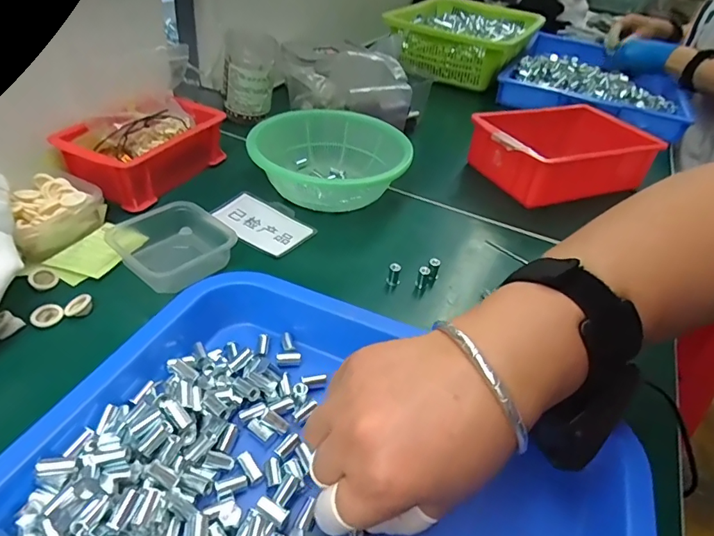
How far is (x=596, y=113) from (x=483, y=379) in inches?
22.41

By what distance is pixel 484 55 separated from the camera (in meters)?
0.794

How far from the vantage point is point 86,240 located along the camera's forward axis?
1.335 feet

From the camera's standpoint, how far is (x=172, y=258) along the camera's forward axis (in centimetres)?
40.7

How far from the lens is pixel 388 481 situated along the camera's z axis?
187 millimetres

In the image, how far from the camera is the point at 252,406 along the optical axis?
292 millimetres

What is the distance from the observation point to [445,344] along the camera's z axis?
0.703ft

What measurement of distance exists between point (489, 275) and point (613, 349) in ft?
0.683

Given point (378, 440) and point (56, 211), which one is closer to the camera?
point (378, 440)

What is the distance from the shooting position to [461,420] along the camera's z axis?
0.196 meters

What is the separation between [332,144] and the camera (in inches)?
22.09

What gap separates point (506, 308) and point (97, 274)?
12.25 inches

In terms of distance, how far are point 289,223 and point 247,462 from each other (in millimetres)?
245

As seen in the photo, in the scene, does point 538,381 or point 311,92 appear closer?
point 538,381

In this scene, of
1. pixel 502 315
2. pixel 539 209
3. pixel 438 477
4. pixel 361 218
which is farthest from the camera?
pixel 539 209

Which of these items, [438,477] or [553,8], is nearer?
[438,477]

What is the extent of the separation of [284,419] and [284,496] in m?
0.049

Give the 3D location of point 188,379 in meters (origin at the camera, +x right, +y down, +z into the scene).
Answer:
(-0.103, 0.068, 0.292)

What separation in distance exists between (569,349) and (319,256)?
265 mm

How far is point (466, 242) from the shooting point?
46.9 centimetres

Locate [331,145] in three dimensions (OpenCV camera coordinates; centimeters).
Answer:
(-3.1, -14.4, 56.2)

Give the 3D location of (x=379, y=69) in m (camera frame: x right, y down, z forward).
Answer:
(0.028, -0.246, 0.591)

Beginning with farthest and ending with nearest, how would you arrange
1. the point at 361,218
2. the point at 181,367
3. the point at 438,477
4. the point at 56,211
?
the point at 361,218
the point at 56,211
the point at 181,367
the point at 438,477
